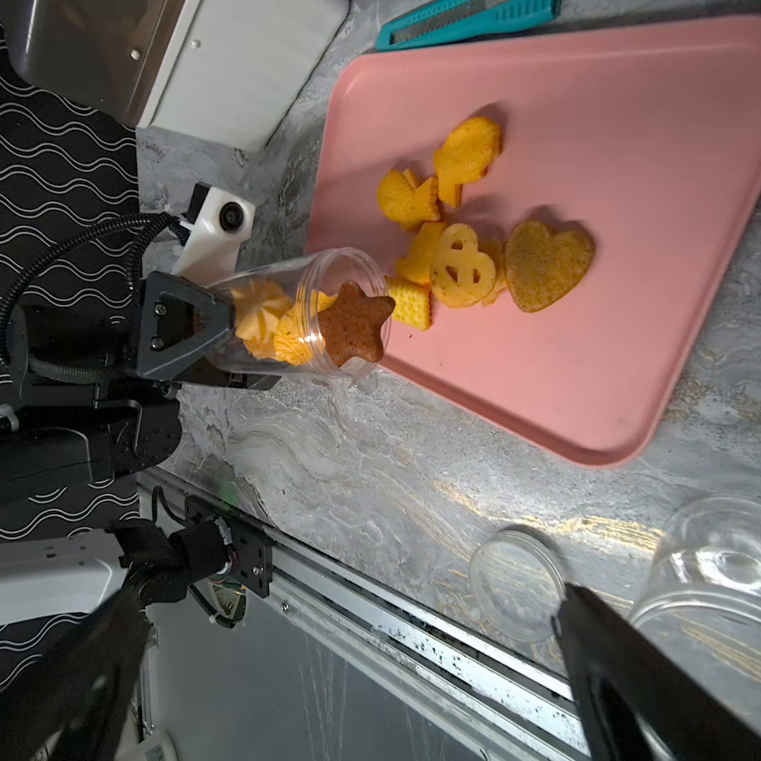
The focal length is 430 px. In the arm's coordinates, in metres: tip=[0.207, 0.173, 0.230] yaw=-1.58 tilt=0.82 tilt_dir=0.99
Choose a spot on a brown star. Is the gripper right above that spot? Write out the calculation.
Brown star: at (356, 323)
Where the gripper would land: (599, 449)
Error right in the image ≈ -0.092 m
Error up in the image ≈ 0.068 m
Image right, in the arm's axes = (cos(yaw), sin(yaw)) = (cos(-1.58), sin(-1.58)) = (-0.009, -1.000)
Image up, in the arm's axes = (-sin(yaw), cos(yaw)) = (1.000, -0.009)
Move = error right × image right + error up × image up = -0.092 × (-0.009, -1.000) + 0.068 × (1.000, -0.009) = (0.069, 0.091) m
Goal = tip + move = (0.207, 0.173) + (0.069, 0.091) = (0.276, 0.264) m
Distance to move = √(0.069² + 0.091²) = 0.114 m
Lined up (within 0.02 m)? 0.114 ≥ 0.02, so no
